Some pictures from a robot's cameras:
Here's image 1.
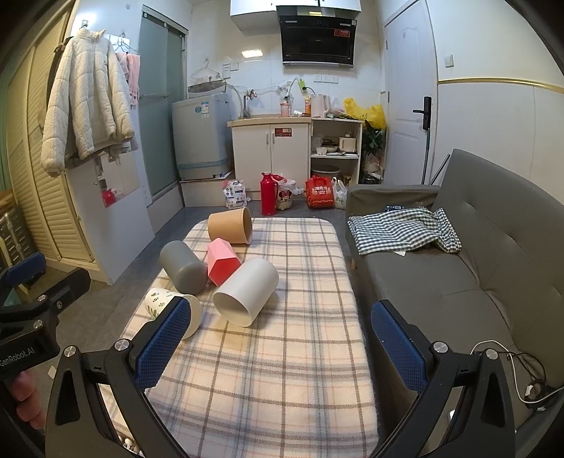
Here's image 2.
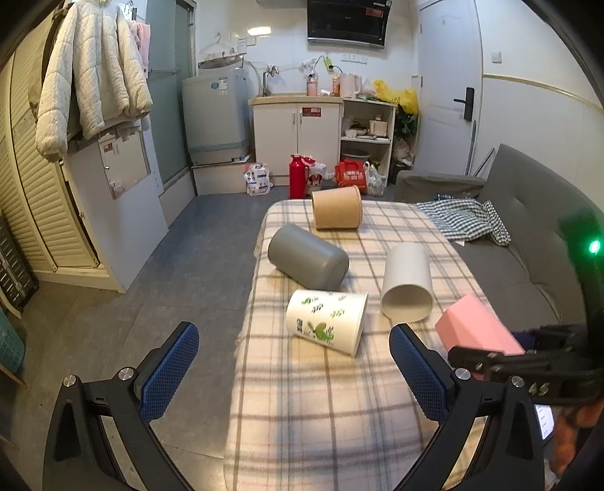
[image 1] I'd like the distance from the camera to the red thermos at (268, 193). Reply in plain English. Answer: It's about 1.739 m away.
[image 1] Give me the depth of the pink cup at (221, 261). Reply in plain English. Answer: Its depth is about 0.363 m.
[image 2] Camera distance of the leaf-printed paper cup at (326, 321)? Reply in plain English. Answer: It's 0.227 m away.
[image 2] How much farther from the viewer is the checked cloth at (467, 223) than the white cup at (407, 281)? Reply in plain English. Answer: Approximately 0.542 m.
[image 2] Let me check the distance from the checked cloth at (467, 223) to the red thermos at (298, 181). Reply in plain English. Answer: It's about 1.187 m.
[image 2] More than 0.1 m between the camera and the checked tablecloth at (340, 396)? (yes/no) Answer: Yes
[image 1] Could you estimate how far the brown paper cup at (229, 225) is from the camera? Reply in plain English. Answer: 0.468 m, roughly.
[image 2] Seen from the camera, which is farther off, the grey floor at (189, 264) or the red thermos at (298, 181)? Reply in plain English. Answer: The red thermos is further away.
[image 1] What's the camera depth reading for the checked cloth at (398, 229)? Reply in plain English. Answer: The depth is 0.879 m.
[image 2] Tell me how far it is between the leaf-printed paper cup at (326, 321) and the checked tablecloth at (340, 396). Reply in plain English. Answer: That's roughly 0.085 m.
